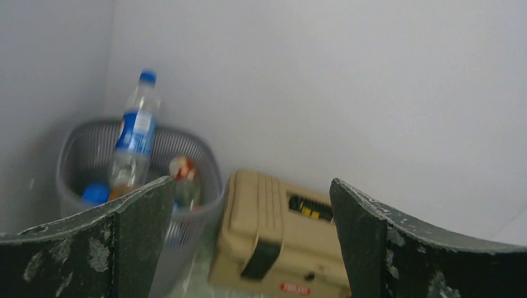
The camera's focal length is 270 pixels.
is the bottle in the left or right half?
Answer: left
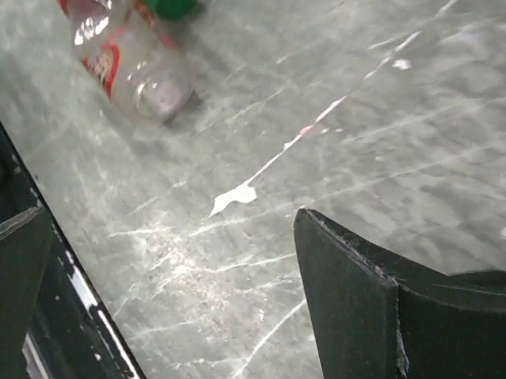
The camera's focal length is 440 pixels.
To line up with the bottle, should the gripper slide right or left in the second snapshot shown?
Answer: left
